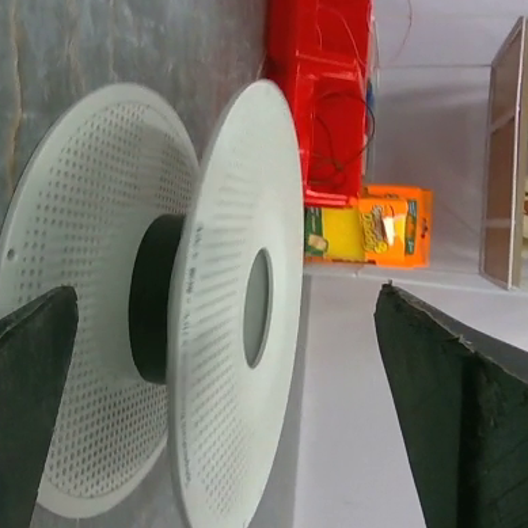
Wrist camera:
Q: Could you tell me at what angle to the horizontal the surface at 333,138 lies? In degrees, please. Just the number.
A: 89
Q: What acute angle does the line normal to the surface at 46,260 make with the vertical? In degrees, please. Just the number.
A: 1
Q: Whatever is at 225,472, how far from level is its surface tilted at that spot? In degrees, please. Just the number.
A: 1
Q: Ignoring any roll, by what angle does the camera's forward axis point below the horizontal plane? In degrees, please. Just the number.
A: 14
